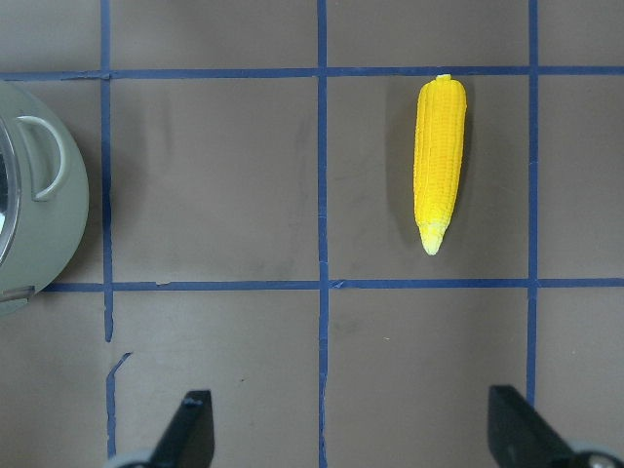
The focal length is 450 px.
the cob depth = 46.2 cm
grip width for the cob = 4.7 cm
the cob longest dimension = 18.8 cm
